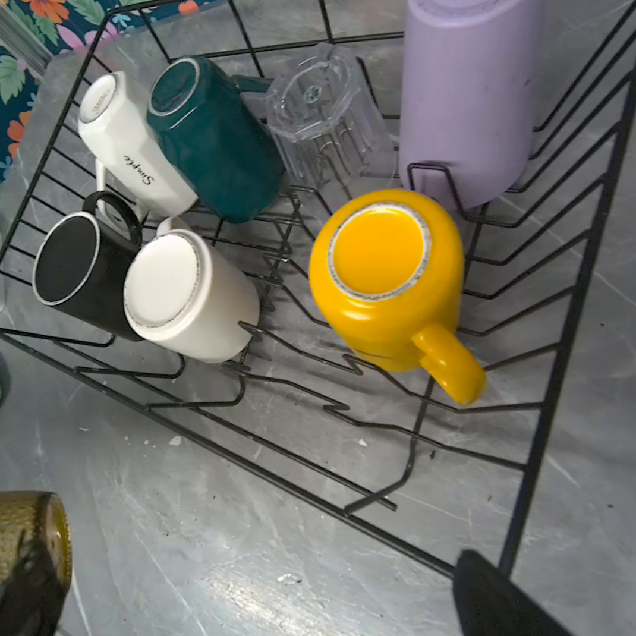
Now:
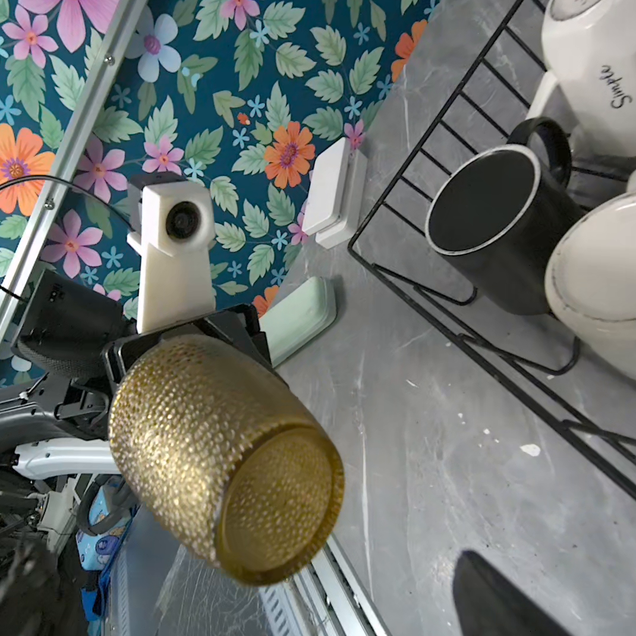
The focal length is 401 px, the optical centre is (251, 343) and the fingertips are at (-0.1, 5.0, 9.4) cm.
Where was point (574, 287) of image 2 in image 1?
[138, 309]
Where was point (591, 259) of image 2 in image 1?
[141, 286]
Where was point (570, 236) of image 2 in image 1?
[129, 274]
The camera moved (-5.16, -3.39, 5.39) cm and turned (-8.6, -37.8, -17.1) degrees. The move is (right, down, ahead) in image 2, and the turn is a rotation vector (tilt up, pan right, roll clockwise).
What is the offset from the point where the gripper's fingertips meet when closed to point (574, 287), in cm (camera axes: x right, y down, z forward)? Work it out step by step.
Match in image 1: (138, 309)
Lens distortion: small
Corrected for the turn = (138, 309) rotated by (8.6, 37.8, 17.1) degrees = (438, 251)
Parallax in x = 438 - 574 = -136 px
Pixels from centre = 438 - 251 = 187 px
Depth = (focal length * move right - pixels from centre * move ahead) / parallax = (401 * (-5.16) - 187 * 5.39) / (-136) = (-2069.16 - 1007.93) / (-136) = -3077.09 / (-136) = 22.6 cm
Right of the camera ≈ 18.2 cm
Down from the camera ≈ -2.9 cm
Offset = (right, down, depth) - fingertips = (18.2, -2.9, 22.6) - (-0.1, 5.0, 9.4) = (18.3, -7.9, 13.2) cm
Between the fingers? no
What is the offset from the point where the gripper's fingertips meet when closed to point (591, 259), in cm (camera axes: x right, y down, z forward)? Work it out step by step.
Match in image 1: (141, 286)
Lens distortion: small
Corrected for the turn = (141, 286) rotated by (8.6, 37.8, 17.1) degrees = (449, 226)
Parallax in x = 449 - 591 = -142 px
Pixels from centre = 449 - 251 = 198 px
Depth = (focal length * move right - pixels from centre * move ahead) / parallax = (401 * (-5.16) - 198 * 5.39) / (-142) = (-2069.16 - 1067.22) / (-142) = -3136.38 / (-142) = 22.1 cm
Right of the camera ≈ 18.7 cm
Down from the camera ≈ -4.3 cm
Offset = (right, down, depth) - fingertips = (18.7, -4.3, 22.1) - (-0.1, 5.0, 9.4) = (18.8, -9.3, 12.7) cm
Between the fingers? no
